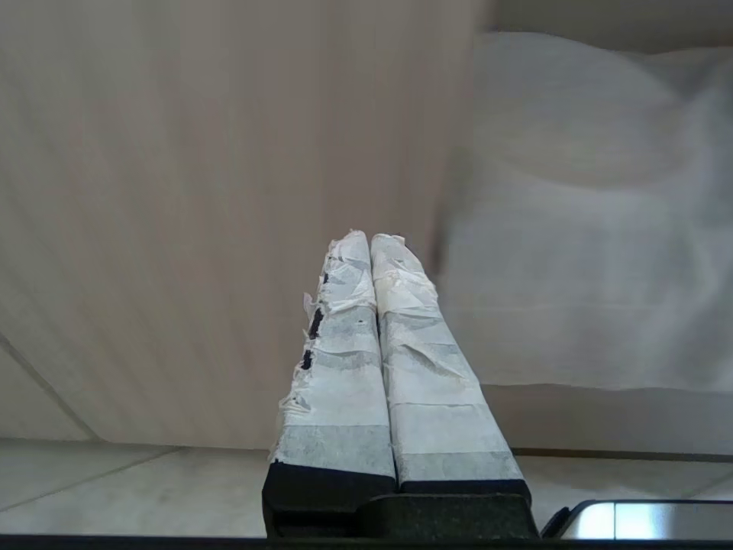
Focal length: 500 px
Tell me the distance from the camera to pixel (98, 220). (in centimetres) Answer in JSON.
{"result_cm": 32.3}

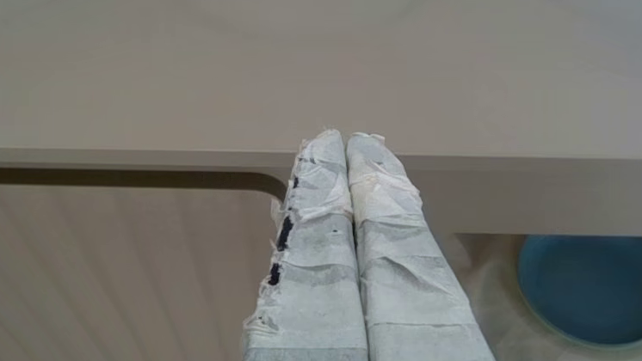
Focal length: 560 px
Tell me the distance from the camera to pixel (484, 77). (in centimetres) Answer in JSON.
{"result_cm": 38.5}

